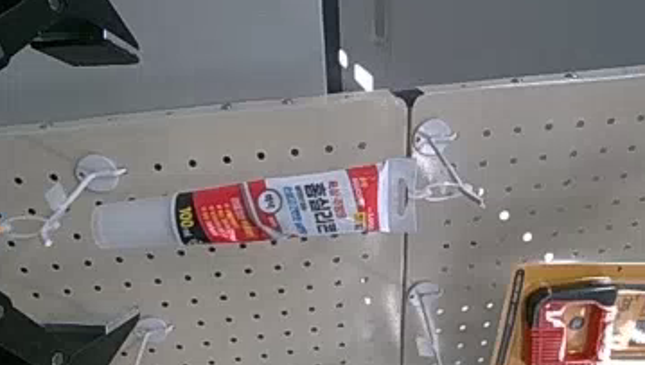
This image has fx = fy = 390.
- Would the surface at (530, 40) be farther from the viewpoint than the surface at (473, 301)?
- Nope.
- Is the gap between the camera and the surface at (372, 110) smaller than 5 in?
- Nope.
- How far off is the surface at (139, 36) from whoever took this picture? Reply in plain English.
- Somewhere near 12.2 in.
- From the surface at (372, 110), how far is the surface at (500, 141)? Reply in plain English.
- It's about 4.8 in.
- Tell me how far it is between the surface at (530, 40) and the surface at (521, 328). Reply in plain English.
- Estimated: 10.2 in.
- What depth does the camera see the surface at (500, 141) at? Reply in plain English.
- It's about 13.7 in away.
